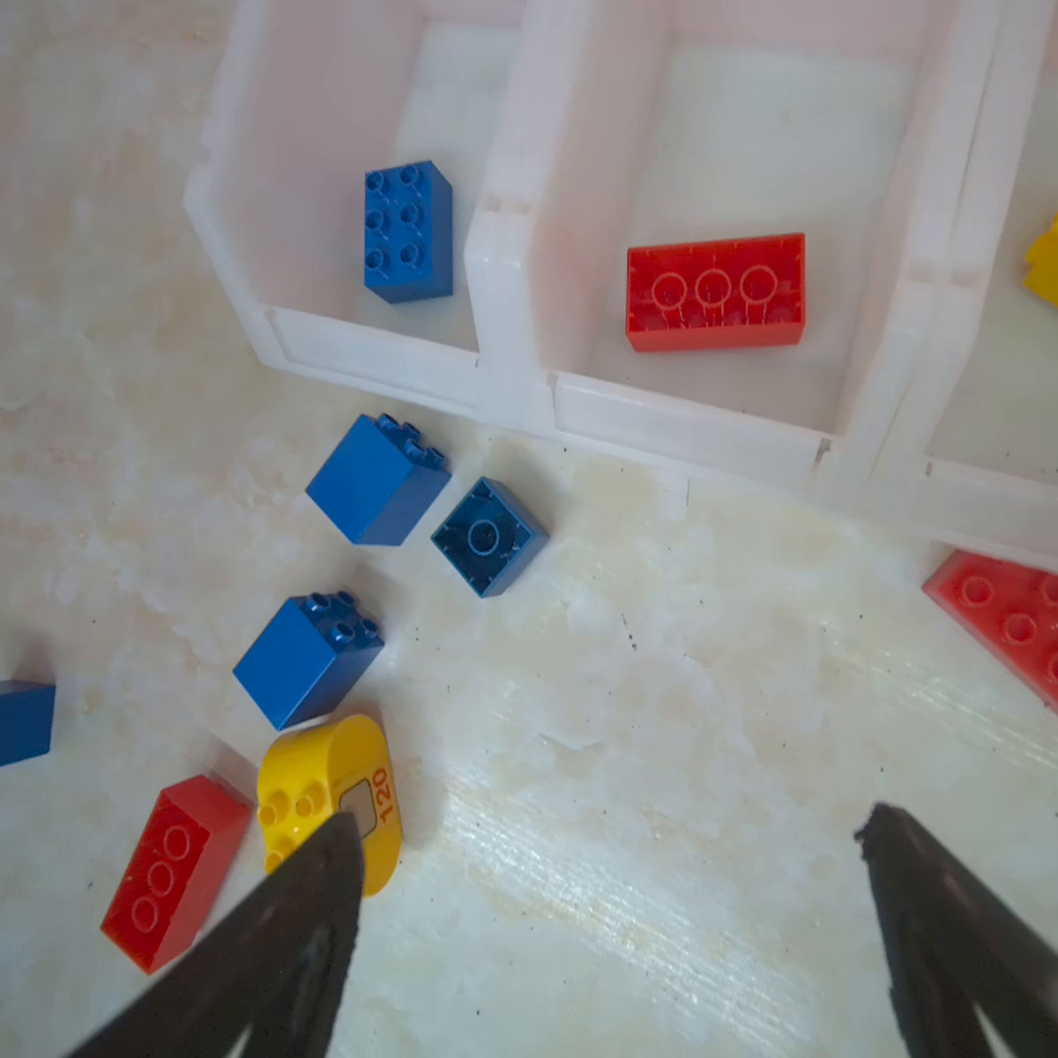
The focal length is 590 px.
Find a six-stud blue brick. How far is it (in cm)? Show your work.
Location: (408, 192)
Edges: (365, 231), (452, 231)
Size in pixels = 452 - 365 = 87 px
Actual size ≈ 3.5 cm
Distance = focal length * actual size / size in pixels = 590 * 3.5 / 87 = 23.7 cm
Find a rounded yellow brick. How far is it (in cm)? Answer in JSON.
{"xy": [326, 769], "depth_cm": 22.0}
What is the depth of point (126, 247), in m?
0.31
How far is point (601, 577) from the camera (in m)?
0.24
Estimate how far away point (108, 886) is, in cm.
28.0
